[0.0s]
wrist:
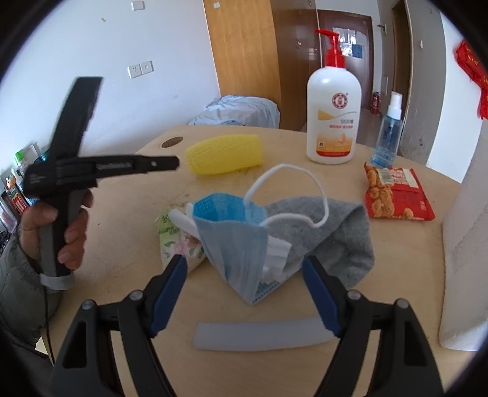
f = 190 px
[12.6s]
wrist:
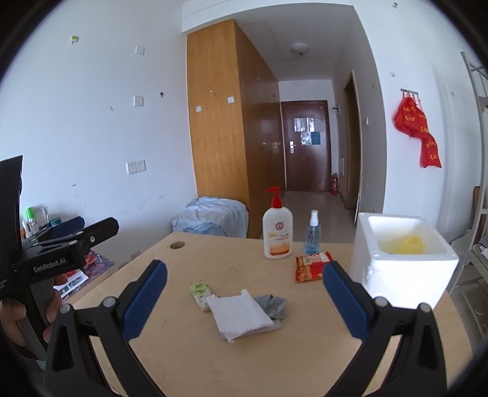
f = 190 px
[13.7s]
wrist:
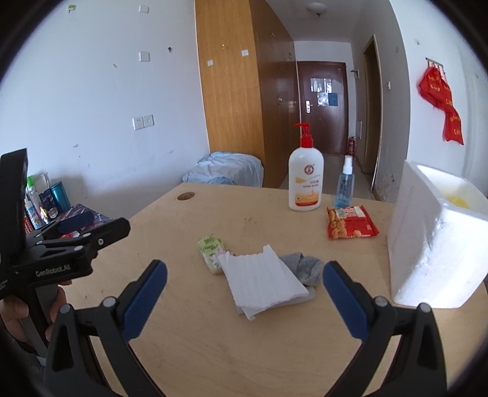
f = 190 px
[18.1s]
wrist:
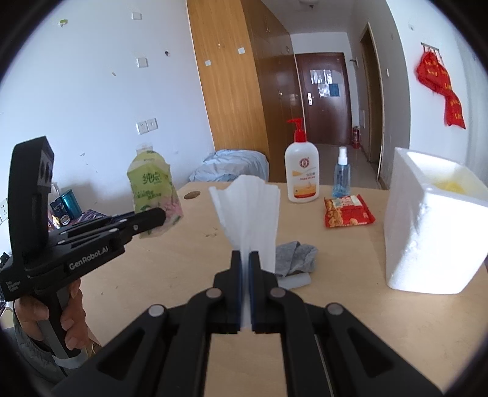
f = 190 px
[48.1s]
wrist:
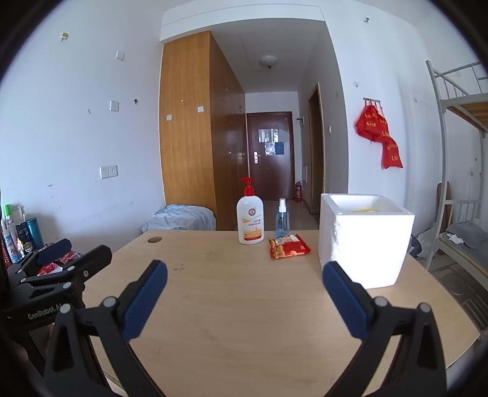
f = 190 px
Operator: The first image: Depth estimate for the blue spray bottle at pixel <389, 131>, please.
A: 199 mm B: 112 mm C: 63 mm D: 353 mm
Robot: A
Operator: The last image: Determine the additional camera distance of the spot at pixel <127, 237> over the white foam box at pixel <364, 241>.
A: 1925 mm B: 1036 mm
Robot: B
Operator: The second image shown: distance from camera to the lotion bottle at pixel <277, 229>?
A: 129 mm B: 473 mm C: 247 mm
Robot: B
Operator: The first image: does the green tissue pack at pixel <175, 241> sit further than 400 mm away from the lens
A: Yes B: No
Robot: B
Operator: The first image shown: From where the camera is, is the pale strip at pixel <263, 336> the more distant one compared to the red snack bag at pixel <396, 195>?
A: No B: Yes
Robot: A
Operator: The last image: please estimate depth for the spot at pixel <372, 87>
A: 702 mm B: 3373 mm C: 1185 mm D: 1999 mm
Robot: C
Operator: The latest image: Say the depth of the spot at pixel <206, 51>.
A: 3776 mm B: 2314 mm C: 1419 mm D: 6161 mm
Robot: C
